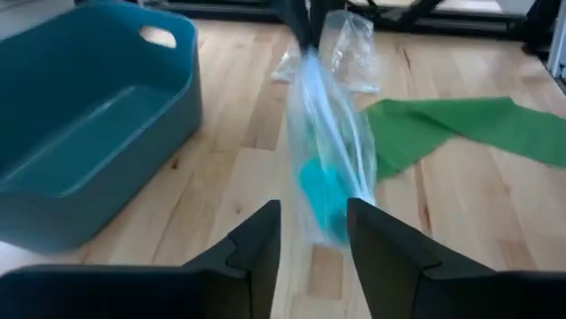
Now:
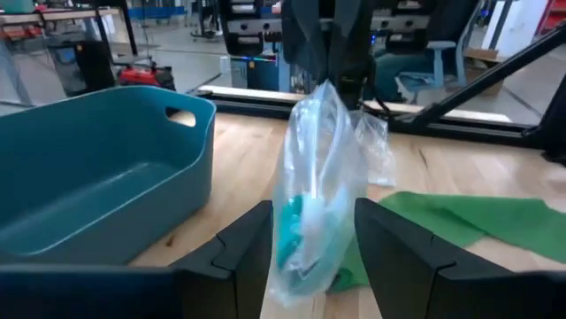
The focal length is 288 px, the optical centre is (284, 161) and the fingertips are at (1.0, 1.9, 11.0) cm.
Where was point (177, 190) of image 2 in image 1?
[173, 119]
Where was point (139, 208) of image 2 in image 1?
[143, 143]
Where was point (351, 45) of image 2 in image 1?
out of view
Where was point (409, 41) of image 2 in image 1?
out of view
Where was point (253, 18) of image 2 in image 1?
out of view
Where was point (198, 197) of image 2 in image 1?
[192, 121]
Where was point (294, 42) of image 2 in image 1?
out of view
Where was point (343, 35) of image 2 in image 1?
out of view
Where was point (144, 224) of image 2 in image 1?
[149, 155]
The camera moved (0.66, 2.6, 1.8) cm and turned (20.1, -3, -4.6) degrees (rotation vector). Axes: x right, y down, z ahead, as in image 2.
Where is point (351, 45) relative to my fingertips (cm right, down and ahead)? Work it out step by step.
Same point in image 1: out of view, so can't triangulate
Estimated depth ~ 22.8 cm
Right of the camera = (x - centre x) * depth / focal length = (351 - 284) * 22.8 / 288 = 5.3 cm
Down from the camera = (y - centre y) * depth / focal length = (45 - 161) * 22.8 / 288 = -9.2 cm
From the fingertips = (right, down, depth) - fingertips = (5.3, -9.2, 22.8) - (1.0, 1.9, 11.0) = (4.3, -11.1, 11.8) cm
Would the fingertips close on that exact spot? no
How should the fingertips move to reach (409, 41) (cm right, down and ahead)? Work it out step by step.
Same point in image 1: out of view, so can't triangulate
Estimated depth ~ 25.3 cm
Right of the camera ~ 11.0 cm
Down from the camera ~ -10.7 cm
From the fingertips = (right, down, depth) - fingertips = (11.0, -10.7, 25.3) - (1.0, 1.9, 11.0) = (10.0, -12.6, 14.3) cm
Would the fingertips close on that exact spot? no
